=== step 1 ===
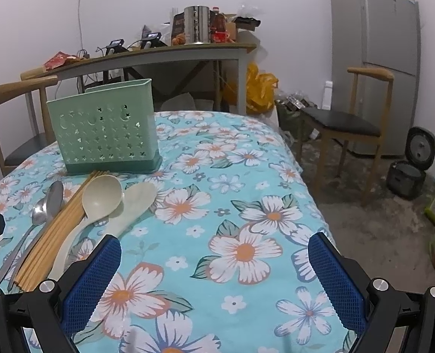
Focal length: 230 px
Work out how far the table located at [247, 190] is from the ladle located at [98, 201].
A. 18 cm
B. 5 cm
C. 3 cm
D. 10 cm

A. 18 cm

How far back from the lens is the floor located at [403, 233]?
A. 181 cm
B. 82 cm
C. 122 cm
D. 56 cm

B. 82 cm

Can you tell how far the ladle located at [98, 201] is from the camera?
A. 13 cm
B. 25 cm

B. 25 cm

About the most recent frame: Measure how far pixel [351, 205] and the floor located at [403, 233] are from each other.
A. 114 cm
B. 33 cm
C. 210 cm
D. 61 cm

B. 33 cm

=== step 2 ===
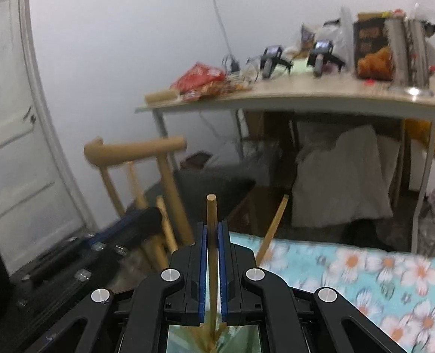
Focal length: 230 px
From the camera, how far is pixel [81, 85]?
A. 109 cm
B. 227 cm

A. 109 cm

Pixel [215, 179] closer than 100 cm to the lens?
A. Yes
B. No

A. Yes

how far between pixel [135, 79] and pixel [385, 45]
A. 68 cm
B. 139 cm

B. 139 cm

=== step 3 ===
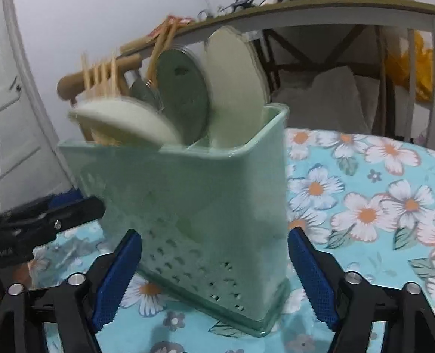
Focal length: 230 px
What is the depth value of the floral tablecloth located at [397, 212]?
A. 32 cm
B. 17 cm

B. 17 cm

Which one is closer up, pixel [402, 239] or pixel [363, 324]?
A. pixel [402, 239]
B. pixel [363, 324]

B. pixel [363, 324]

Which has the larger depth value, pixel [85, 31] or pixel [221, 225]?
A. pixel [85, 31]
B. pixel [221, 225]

A. pixel [85, 31]

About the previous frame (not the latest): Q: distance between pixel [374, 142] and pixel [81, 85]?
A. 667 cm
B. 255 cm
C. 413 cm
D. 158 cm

D. 158 cm

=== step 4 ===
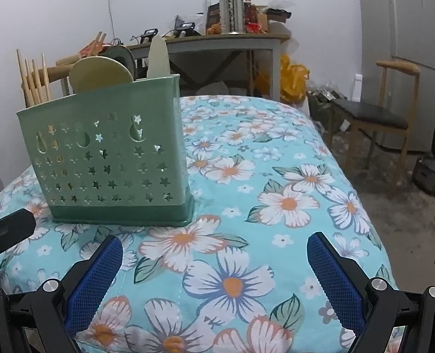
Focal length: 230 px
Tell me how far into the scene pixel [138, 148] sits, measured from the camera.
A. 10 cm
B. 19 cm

B. 19 cm

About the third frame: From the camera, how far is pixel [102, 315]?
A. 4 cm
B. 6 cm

B. 6 cm

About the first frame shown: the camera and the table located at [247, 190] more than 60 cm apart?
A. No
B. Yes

A. No

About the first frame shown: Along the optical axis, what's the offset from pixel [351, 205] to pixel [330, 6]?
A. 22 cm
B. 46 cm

B. 46 cm

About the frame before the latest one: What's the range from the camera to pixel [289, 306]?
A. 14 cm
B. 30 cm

A. 14 cm

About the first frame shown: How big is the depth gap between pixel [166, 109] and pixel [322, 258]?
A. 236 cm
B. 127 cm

B. 127 cm

